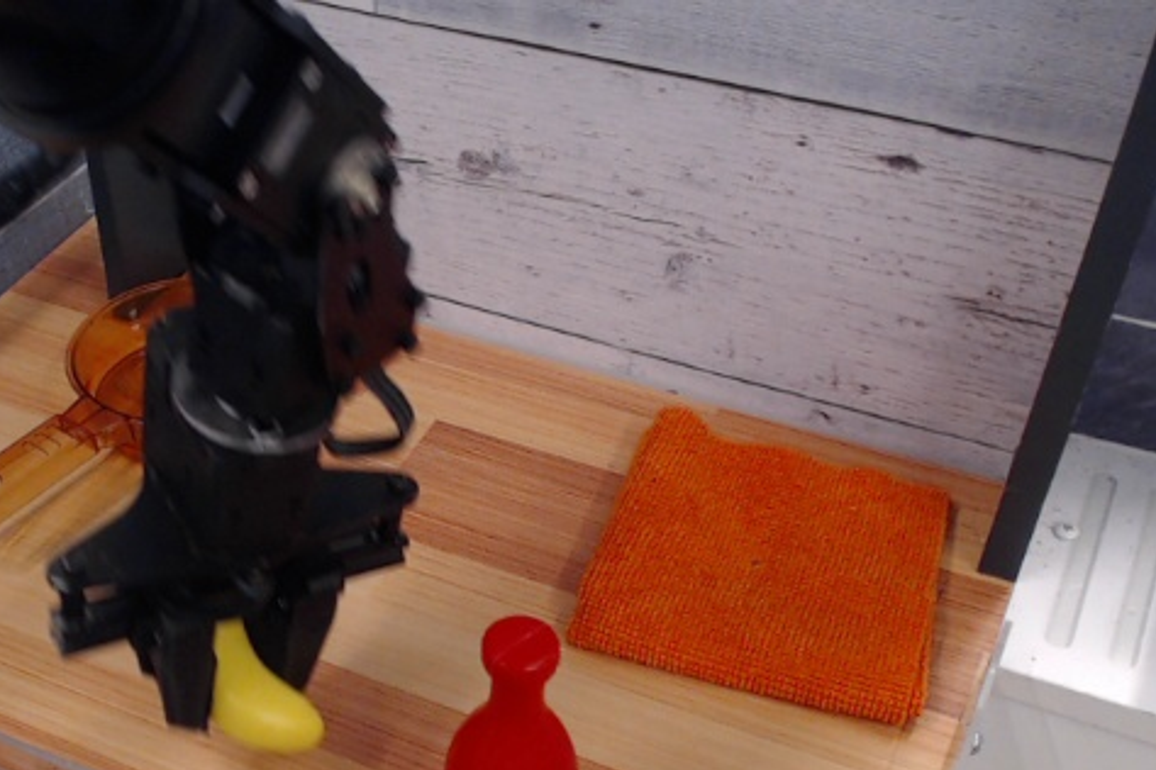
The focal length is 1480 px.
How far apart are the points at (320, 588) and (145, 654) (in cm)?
5.8
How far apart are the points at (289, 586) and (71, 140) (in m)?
0.18
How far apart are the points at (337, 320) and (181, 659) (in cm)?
11.3
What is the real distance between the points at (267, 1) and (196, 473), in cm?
13.2
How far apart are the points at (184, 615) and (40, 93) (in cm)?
17.2
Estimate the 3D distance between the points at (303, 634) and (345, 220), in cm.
14.1
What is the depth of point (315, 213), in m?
0.29
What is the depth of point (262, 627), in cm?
43.0
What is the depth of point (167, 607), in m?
0.38
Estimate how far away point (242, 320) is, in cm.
32.7
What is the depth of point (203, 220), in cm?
33.1
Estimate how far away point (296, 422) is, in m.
0.35
